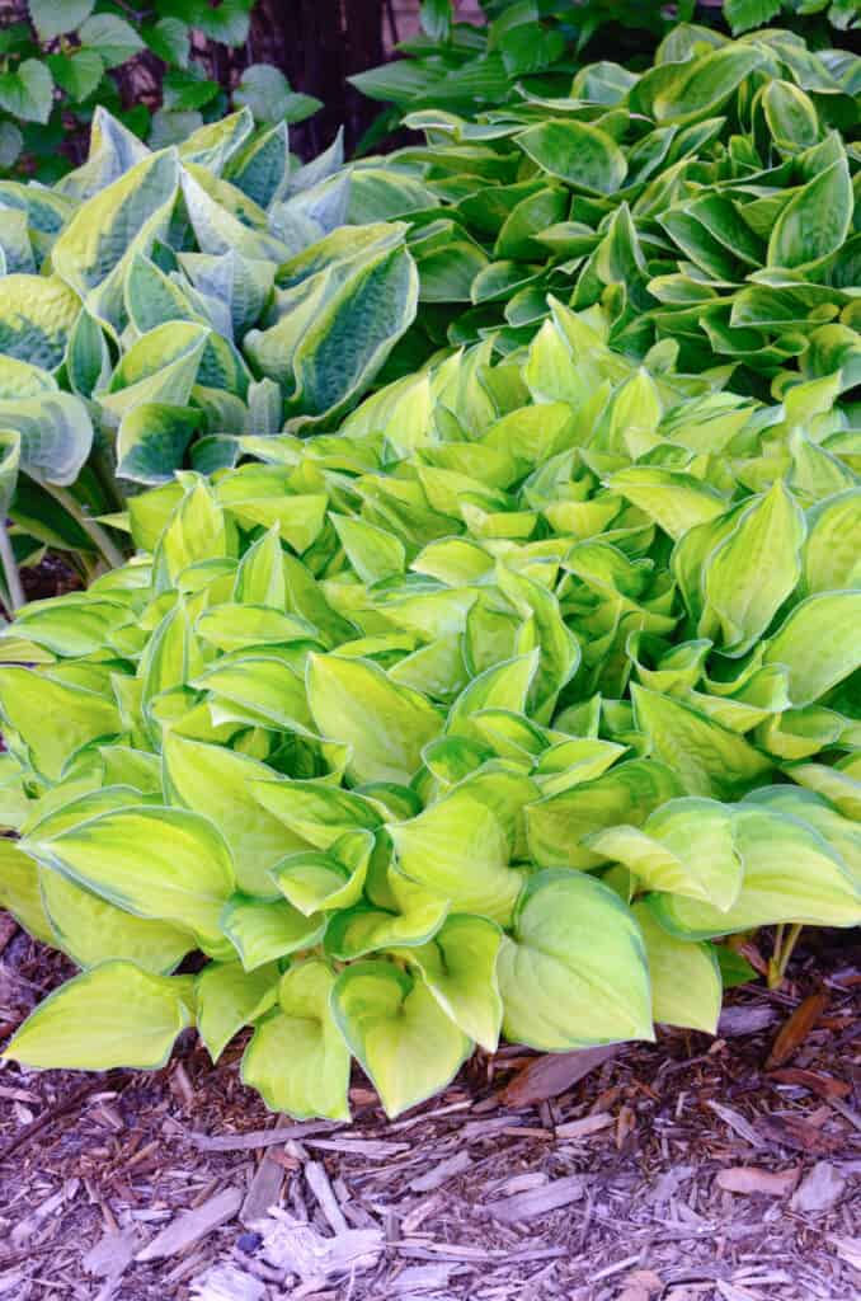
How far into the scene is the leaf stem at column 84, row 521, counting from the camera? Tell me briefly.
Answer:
1.60 m, roughly.
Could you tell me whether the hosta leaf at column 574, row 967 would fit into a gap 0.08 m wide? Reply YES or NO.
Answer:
NO
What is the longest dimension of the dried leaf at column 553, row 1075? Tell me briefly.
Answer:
I make the dried leaf at column 553, row 1075 about 0.08 m.
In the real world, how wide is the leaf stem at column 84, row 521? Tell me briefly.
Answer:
Approximately 0.01 m.
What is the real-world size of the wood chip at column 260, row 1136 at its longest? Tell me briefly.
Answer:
0.09 m or so.
